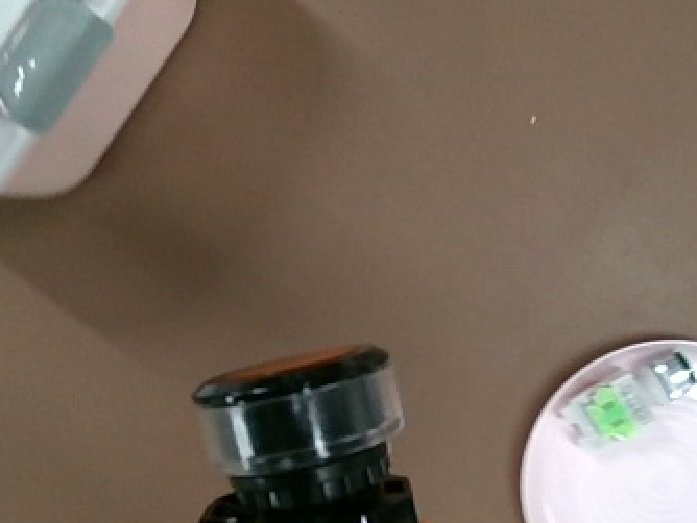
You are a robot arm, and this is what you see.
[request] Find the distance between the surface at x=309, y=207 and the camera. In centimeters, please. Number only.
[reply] 53.9
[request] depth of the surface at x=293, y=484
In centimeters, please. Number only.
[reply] 12.8
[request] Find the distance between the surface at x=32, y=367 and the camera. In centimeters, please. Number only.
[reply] 56.9
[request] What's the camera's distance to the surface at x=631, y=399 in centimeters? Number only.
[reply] 47.5
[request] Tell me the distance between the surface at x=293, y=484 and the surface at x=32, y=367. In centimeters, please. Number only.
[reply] 48.9
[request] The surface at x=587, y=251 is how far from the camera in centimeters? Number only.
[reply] 51.0
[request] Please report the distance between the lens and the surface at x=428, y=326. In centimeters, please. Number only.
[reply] 52.5
